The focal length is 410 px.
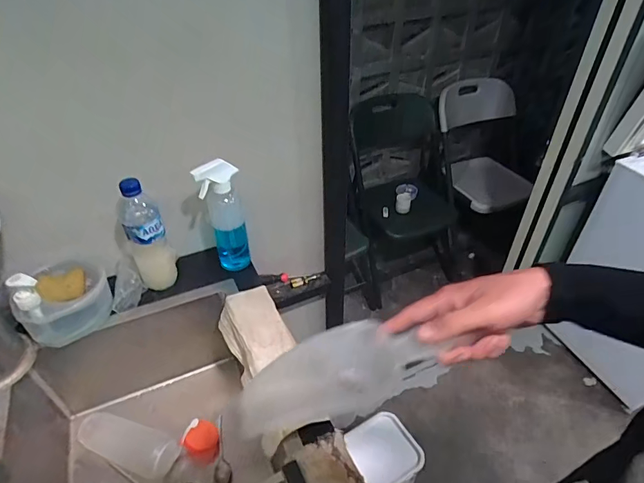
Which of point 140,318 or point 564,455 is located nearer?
point 140,318

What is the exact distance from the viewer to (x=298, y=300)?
3.539 feet

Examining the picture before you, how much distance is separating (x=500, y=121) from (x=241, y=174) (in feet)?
6.266

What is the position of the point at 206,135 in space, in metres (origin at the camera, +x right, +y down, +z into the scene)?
(-0.299, -0.274, 1.061)

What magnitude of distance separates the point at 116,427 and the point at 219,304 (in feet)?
0.955

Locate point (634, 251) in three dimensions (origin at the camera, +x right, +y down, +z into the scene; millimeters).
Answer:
(1192, 38, 1563)

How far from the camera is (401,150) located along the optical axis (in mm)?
2127

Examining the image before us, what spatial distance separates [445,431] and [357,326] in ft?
4.068

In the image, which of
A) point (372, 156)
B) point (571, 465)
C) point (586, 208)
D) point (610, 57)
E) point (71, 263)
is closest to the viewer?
point (71, 263)

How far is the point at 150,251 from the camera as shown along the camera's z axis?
0.747m

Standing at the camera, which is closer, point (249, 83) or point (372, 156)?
point (249, 83)

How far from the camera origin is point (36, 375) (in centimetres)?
71.7

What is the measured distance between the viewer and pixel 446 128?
2107 millimetres

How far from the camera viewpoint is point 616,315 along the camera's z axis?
39.0 centimetres

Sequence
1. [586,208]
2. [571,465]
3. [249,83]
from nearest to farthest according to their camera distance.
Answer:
[249,83]
[571,465]
[586,208]

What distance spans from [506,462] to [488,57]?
177.7 cm

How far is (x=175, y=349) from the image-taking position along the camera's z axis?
0.834 meters

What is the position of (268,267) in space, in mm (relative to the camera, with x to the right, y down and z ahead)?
(-172, 83, 1313)

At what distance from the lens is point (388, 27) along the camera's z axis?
5.133ft

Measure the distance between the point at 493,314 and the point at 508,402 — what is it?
1.398 m

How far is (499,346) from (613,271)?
0.427 ft

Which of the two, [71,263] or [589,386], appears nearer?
[71,263]

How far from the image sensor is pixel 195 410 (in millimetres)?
876
